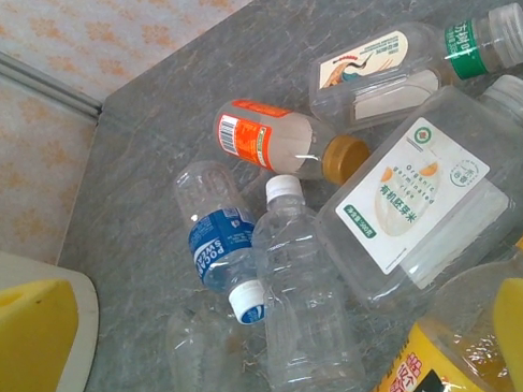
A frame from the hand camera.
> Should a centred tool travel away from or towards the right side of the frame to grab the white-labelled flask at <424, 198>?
Towards.
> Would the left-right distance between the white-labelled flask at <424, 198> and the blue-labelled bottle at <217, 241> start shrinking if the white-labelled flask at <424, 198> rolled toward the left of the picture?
Yes.
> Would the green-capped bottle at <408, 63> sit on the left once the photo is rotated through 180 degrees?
Yes.
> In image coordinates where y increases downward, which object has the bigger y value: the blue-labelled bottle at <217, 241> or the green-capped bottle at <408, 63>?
The blue-labelled bottle.
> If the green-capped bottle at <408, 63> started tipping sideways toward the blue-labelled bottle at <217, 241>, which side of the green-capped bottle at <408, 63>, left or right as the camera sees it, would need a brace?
Left.
